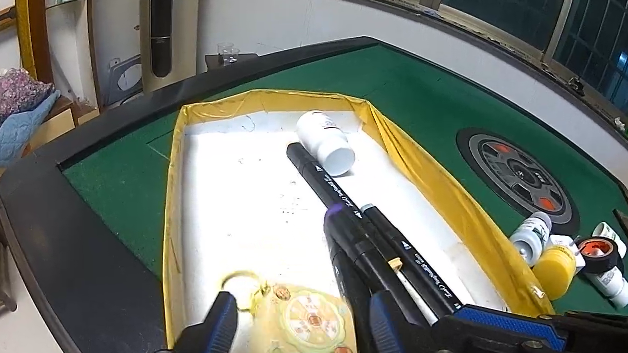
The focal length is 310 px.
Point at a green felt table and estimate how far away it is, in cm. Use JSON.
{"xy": [424, 99], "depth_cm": 47.5}
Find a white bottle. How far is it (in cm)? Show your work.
Pixel: (326, 139)
Endpoints: (311, 155), (341, 129)
Span in pixels = sqrt((341 - 311)^2 + (155 - 129)^2) = 40 px
True span: about 3.3 cm
Depth = focal length * true span / span in pixels = 310 * 3.3 / 40 = 25.6 cm
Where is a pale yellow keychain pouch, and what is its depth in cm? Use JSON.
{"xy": [306, 352], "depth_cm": 12.8}
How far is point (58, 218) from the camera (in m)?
0.171
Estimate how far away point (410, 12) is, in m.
1.131
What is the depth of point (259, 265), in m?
0.178
